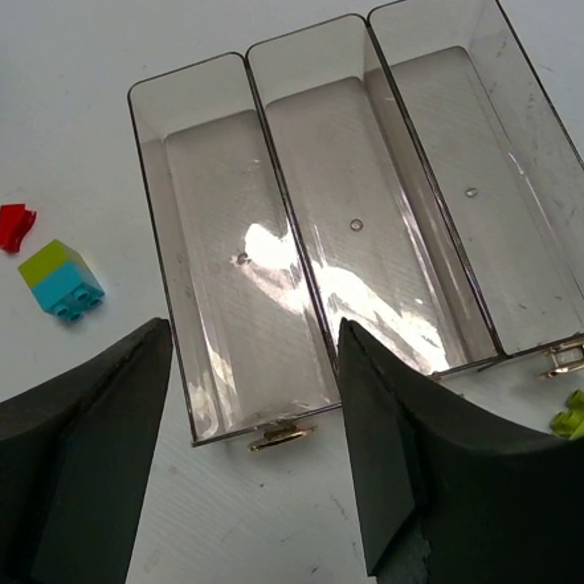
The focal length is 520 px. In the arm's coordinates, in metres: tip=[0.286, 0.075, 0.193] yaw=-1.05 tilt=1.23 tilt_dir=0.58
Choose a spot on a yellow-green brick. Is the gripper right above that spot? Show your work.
Yellow-green brick: pixel (56, 253)
Where the gripper would land: (306, 397)
Gap right in the image ≈ -0.160 m
Gap up in the image ≈ 0.088 m
Image right, in the arm's axes = (cos(yaw), sin(yaw)) = (cos(-1.05), sin(-1.05)) = (0.498, -0.867)
Image up, in the arm's axes = (-sin(yaw), cos(yaw)) = (0.867, 0.498)
Move = gap right * image right + gap up * image up = -0.160 * (0.498, -0.867) + 0.088 * (0.867, 0.498) = (-0.003, 0.183) m
Target = tip + move = (0.286, 0.075) + (-0.003, 0.183) = (0.283, 0.258) m
Distance to move = sqrt((-0.003)^2 + 0.183^2) = 0.183 m
Lined up (within 0.02 m)? 0.183 >= 0.02, so no
